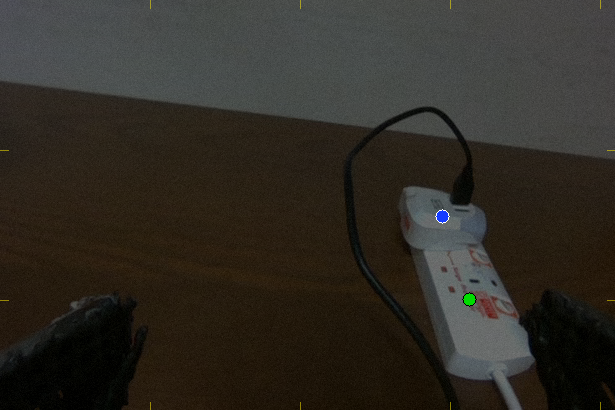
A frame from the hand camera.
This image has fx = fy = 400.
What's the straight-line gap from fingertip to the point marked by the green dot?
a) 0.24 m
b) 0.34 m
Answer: a
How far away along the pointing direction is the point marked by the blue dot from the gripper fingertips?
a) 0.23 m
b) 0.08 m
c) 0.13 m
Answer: a
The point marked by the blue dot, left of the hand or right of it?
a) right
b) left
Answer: a
